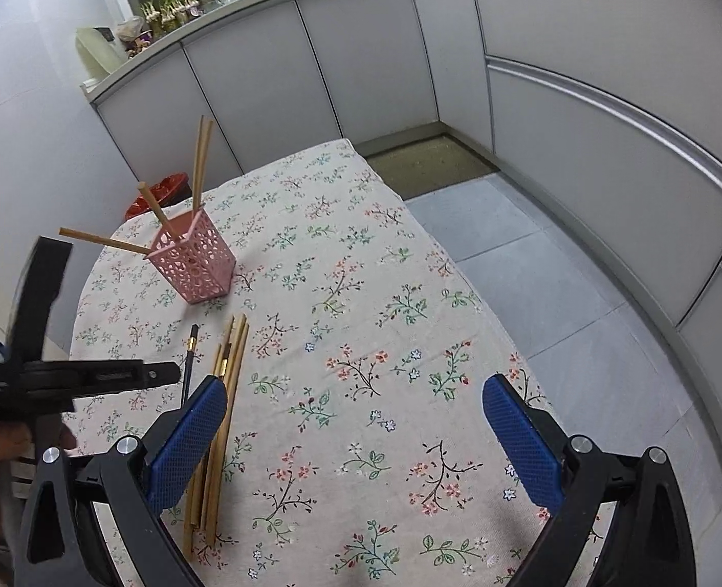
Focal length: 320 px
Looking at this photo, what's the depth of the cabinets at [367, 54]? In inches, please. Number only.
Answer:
33.8
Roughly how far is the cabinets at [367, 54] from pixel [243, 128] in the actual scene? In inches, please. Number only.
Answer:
19.8
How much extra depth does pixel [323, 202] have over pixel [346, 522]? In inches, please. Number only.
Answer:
10.5
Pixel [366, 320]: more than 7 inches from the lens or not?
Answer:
Yes.
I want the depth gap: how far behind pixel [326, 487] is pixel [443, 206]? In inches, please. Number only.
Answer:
26.4
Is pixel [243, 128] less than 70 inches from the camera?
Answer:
Yes.
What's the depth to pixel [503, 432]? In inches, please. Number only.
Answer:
3.3
